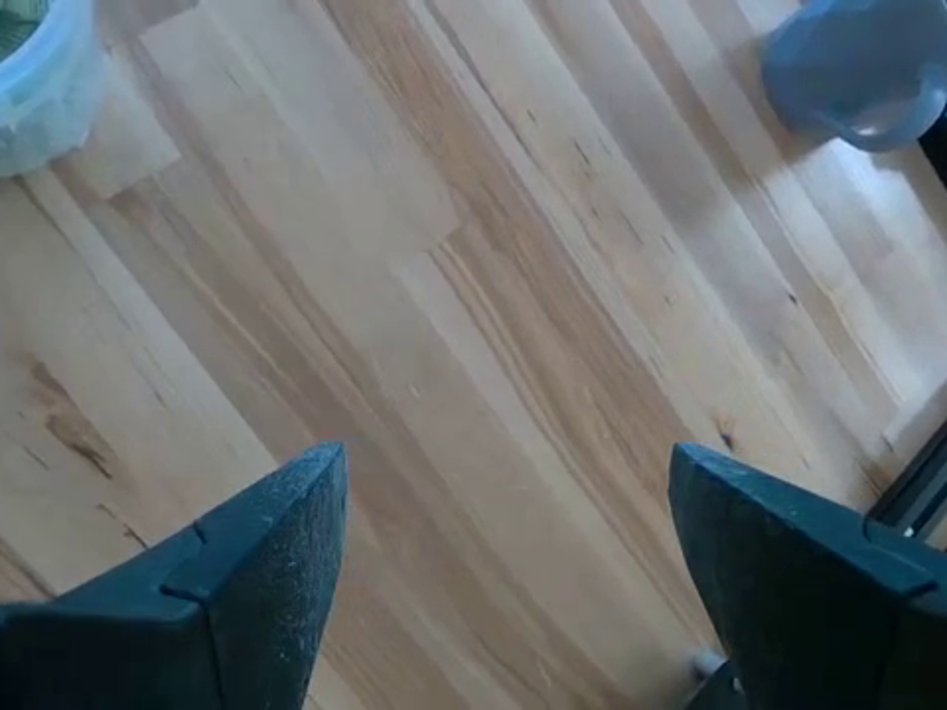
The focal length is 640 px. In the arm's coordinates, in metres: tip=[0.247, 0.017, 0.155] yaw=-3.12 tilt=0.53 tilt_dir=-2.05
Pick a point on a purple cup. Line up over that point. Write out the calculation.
Purple cup: pixel (900, 60)
Spot straight below the gripper: (372, 437)
Error right in the image ≈ 0.226 m
Error up in the image ≈ 0.171 m
Image right, in the arm's axes = (cos(yaw), sin(yaw)) = (cos(-3.12), sin(-3.12)) = (-1.000, -0.022)
Image up, in the arm's axes = (-sin(yaw), cos(yaw)) = (0.022, -1.000)
Move = error right × image right + error up × image up = 0.226 × (-1.000, -0.022) + 0.171 × (0.022, -1.000) = (-0.222, -0.176) m
Goal = tip + move = (0.247, 0.017) + (-0.222, -0.176) = (0.025, -0.159) m
Distance to move = √((-0.222)² + (-0.176)²) = 0.283 m
Lined up already (within 0.02 m)? 0.283 ≥ 0.02, so no
